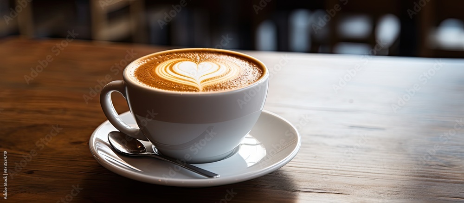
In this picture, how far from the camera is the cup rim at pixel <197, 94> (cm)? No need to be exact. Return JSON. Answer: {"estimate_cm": 47}
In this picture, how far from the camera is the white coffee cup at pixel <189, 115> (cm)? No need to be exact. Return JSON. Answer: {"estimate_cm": 48}
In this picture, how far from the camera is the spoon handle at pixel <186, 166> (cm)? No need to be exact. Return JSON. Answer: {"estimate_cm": 49}
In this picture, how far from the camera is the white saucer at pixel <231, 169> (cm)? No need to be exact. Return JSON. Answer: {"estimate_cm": 49}
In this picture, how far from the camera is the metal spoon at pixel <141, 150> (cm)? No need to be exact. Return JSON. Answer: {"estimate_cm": 52}
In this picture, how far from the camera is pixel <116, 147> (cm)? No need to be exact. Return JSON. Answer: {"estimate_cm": 52}
